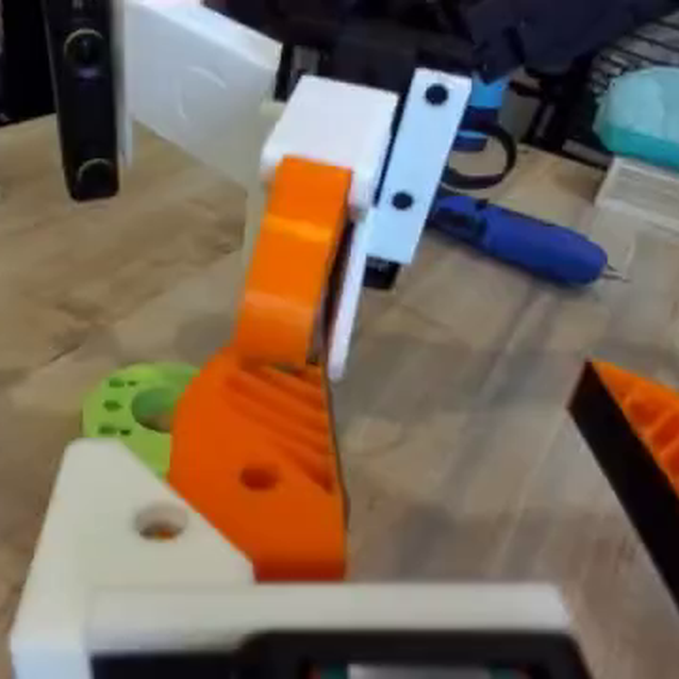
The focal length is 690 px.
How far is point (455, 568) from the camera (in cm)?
35.2
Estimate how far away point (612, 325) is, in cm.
57.8
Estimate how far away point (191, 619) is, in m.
0.085
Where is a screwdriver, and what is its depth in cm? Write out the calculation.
Location: (538, 246)
Edge pixels: (514, 265), (532, 217)
Span in pixels = sqrt((532 - 514)^2 + (265 - 217)^2) = 51 px
Real span: about 4.5 cm
Distance from the camera = focal length * real span / span in pixels = 690 * 4.5 / 51 = 60.9 cm
